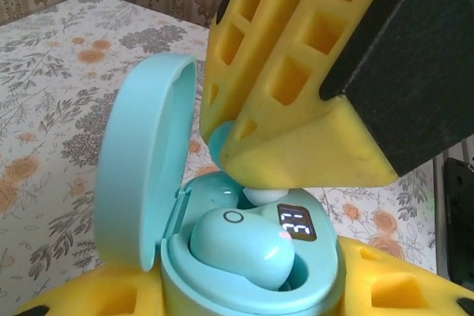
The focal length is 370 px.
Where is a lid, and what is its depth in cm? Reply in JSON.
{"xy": [134, 165], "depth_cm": 5.3}
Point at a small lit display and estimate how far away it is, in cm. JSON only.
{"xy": [295, 223], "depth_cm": 8.6}
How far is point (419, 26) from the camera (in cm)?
6.2
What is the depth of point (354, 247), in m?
0.08
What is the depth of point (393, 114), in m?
0.07
